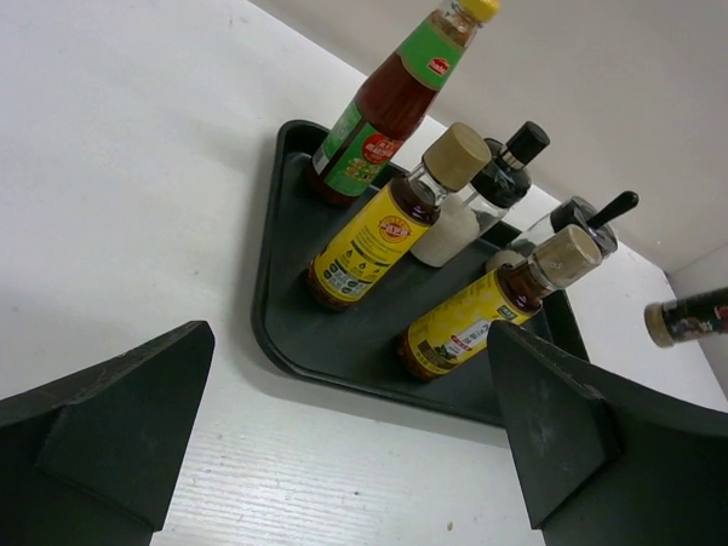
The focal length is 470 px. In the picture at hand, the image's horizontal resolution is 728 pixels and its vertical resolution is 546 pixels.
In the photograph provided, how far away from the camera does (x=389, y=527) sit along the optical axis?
0.892 feet

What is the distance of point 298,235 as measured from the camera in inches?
14.21

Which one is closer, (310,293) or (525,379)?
(525,379)

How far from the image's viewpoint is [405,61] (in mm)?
318

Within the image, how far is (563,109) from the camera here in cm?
63.5

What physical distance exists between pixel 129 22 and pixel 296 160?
0.17 metres

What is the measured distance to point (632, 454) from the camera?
69mm

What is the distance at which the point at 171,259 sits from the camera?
28.7 cm

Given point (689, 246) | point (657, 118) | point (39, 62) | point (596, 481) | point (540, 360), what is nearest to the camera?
point (596, 481)

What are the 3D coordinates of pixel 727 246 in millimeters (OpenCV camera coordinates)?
(634, -46, 818)

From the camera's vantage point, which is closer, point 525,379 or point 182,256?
point 525,379

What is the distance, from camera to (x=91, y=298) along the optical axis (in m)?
0.25

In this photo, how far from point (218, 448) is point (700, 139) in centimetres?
74.5

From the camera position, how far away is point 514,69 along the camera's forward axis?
59.6 cm

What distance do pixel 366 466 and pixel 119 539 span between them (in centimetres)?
20.8

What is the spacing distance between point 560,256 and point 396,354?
14.1 cm

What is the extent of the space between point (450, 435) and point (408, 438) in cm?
3.9

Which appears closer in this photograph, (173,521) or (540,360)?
(540,360)

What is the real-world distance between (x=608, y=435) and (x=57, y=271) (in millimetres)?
263

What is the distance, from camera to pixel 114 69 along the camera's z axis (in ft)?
1.14

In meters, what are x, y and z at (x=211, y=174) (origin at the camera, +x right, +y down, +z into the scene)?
(-0.111, -0.071, 0.344)

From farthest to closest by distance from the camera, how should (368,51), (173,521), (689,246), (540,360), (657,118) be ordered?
(689,246) > (657,118) > (368,51) > (173,521) > (540,360)

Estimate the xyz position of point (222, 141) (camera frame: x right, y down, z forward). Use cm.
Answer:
(-11.1, -10.3, 36.9)
